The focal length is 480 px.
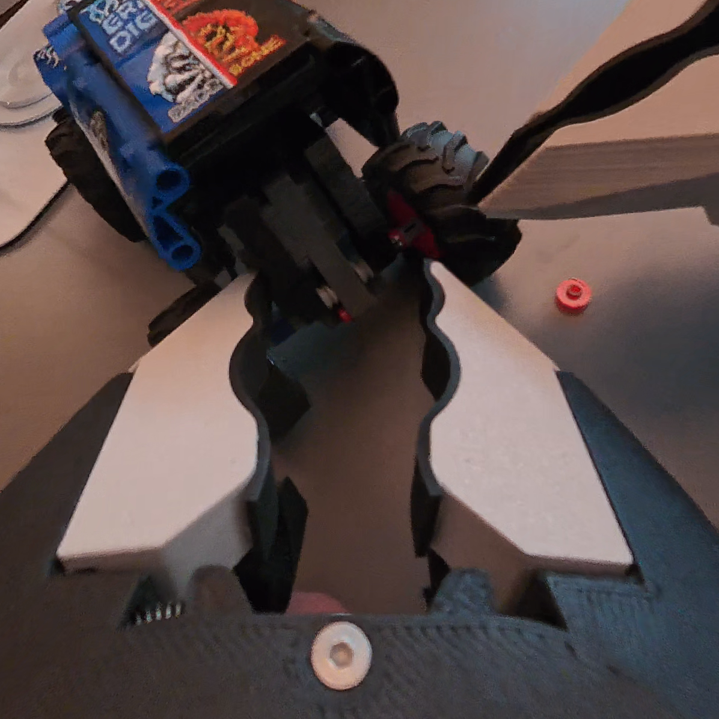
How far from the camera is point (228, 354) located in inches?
3.77

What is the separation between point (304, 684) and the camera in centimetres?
5.0

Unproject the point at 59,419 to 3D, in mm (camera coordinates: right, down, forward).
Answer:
(-127, 24, 203)

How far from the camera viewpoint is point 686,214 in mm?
172

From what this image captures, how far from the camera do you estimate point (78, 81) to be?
104mm

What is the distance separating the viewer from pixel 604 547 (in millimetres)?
66

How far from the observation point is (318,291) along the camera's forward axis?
131 mm

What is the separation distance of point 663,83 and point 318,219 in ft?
0.25

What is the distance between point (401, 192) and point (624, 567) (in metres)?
0.11

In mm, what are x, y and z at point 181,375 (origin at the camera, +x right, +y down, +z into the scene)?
(-34, 2, 91)

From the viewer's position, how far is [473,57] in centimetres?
21.8

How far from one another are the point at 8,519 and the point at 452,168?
128 millimetres

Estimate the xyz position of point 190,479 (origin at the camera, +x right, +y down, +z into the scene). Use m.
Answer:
(-0.025, 0.017, 0.073)

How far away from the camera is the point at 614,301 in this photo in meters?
0.17

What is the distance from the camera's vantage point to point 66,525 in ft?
0.22
